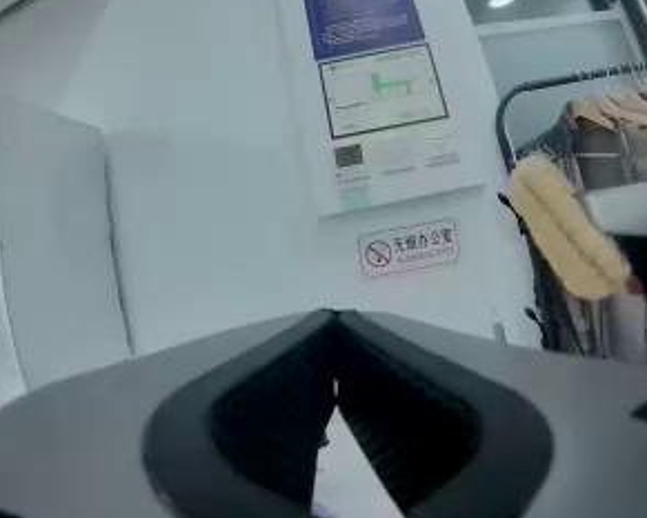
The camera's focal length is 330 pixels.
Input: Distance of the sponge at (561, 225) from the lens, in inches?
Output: 6.6
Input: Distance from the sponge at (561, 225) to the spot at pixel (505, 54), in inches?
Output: 50.1
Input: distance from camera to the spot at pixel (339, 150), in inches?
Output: 30.7
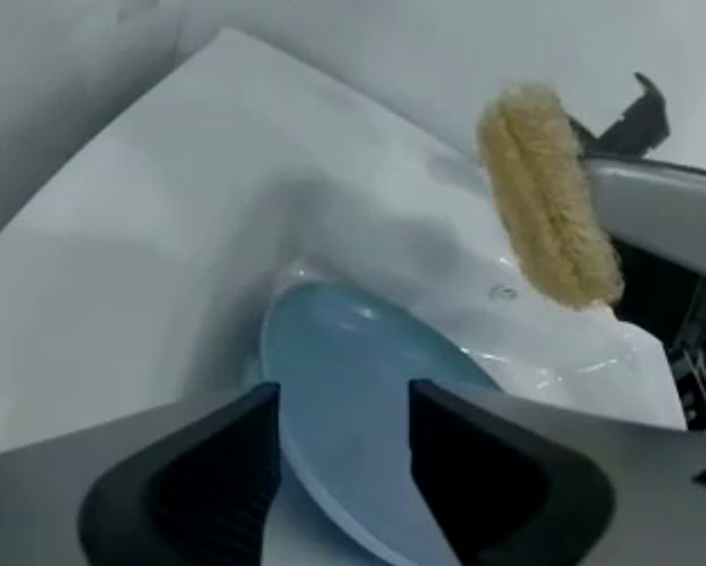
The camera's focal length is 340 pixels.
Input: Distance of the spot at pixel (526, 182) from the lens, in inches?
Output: 4.5
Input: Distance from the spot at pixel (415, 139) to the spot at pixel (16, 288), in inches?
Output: 12.7
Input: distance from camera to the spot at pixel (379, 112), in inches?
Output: 11.8
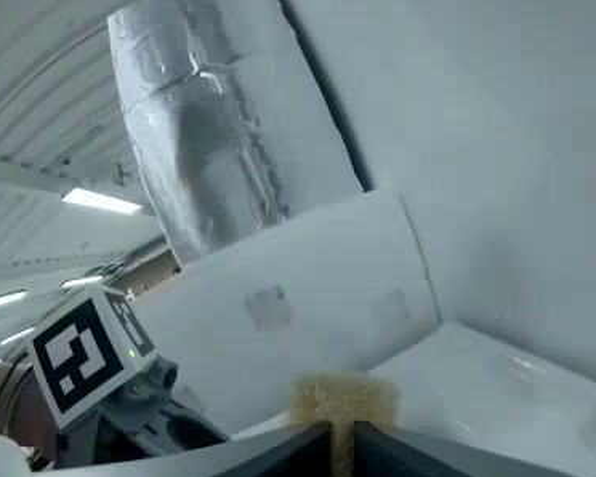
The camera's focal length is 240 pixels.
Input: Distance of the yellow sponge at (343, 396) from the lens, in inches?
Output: 3.9
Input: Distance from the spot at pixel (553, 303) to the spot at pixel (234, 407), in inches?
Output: 17.1
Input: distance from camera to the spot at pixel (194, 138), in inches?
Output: 17.0
